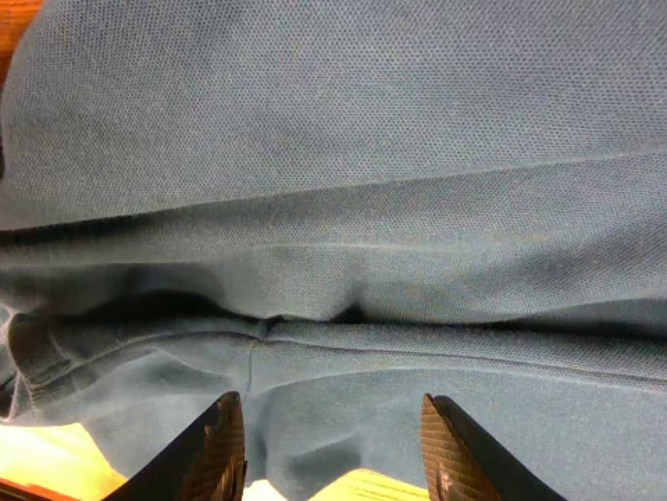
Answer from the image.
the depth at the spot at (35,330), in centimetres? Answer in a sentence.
Seen from the camera, the spot at (35,330) lies at a depth of 23.0 cm.
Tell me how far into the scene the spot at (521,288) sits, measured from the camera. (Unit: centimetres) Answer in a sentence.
The camera sees the spot at (521,288) at a depth of 16.8 cm.
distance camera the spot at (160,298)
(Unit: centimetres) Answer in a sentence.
The camera sees the spot at (160,298) at a depth of 22.8 cm.
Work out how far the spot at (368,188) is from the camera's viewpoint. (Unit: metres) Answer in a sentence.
Measured from the camera, the spot at (368,188) is 0.163 m away.
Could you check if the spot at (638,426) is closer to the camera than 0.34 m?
yes
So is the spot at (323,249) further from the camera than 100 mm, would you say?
yes
